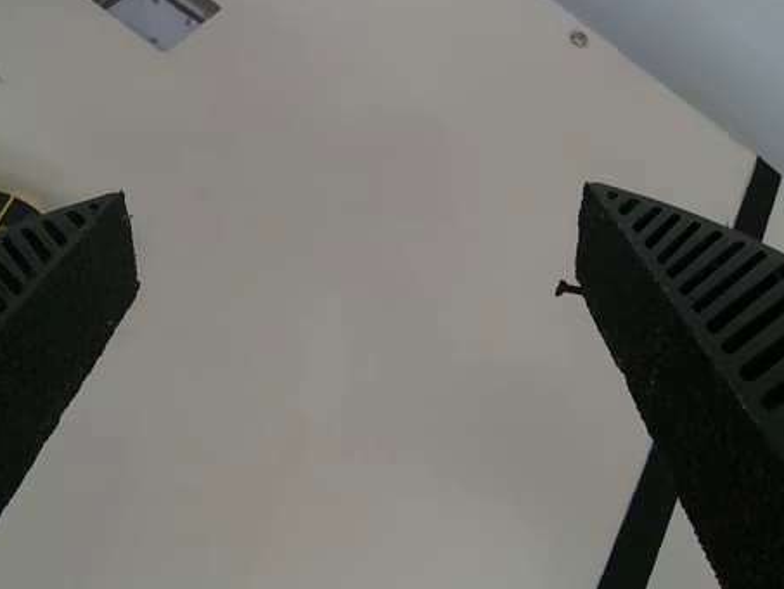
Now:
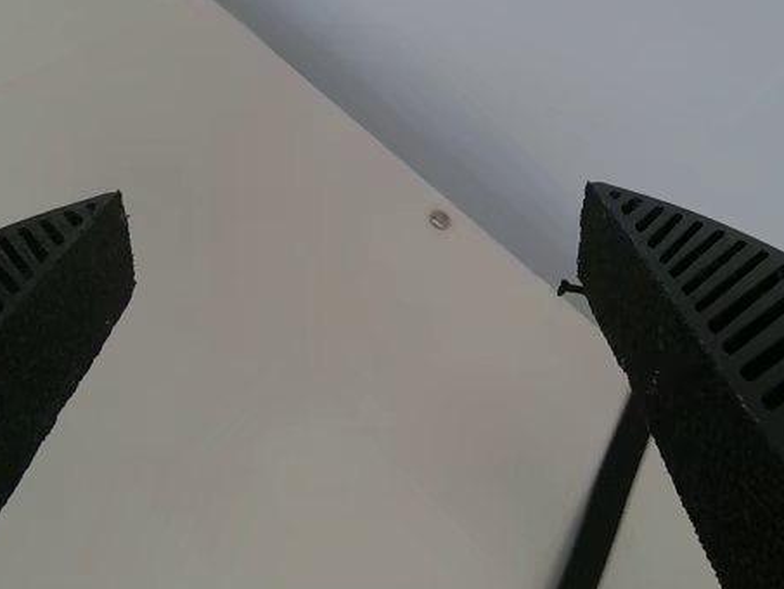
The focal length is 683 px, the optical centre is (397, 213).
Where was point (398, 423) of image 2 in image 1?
[566, 195]
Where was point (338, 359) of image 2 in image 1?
[512, 146]
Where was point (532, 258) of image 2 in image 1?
[651, 78]
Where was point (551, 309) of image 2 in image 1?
[676, 113]
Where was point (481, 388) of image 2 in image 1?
[628, 172]
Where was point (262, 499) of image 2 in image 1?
[472, 245]
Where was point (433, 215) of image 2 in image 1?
[573, 35]
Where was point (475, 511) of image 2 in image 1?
hidden
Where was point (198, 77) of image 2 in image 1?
out of view
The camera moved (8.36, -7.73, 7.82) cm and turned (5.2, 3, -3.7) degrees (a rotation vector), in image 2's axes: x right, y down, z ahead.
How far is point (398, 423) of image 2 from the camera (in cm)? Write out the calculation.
Match in image 1: (566, 195)
Lens distortion: small
With the camera's turn undone = (566, 195) rotated by (-5.2, -3, 3.7) degrees = (528, 267)
Parallax in y = 267 − 423 = -156 px
Pixels from centre = 267 − 213 = 54 px
Depth = (focal length × move down − pixels from centre × move ahead) ÷ parallax = (683 × (-7.73) − 54 × 7.82) ÷ (-156) = (-5279.59 − 422.28) ÷ (-156) = -5701.87 ÷ (-156) = 36.6 cm
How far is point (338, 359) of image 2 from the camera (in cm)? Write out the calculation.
Match in image 1: (512, 146)
Lens distortion: small
With the camera's turn undone = (512, 146) rotated by (-5.2, -3, 3.7) degrees = (477, 215)
Parallax in y = 215 − 359 = -144 px
Pixels from centre = 215 − 213 = 2 px
Depth = (focal length × move down − pixels from centre × move ahead) ÷ parallax = (683 × (-7.73) − 2 × 7.82) ÷ (-144) = (-5279.59 − 15.64) ÷ (-144) = -5295.23 ÷ (-144) = 36.8 cm
